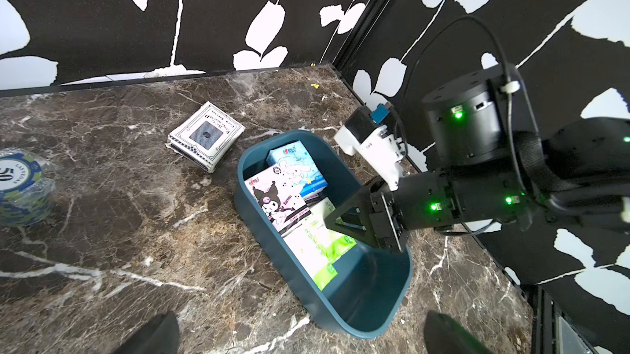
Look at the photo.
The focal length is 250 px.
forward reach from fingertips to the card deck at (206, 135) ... 266 mm
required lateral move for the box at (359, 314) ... right
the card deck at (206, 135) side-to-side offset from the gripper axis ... 135 mm to the left
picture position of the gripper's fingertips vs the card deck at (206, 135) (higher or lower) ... lower
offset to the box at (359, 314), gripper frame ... 68 mm to the right, 189 mm down, 146 mm forward
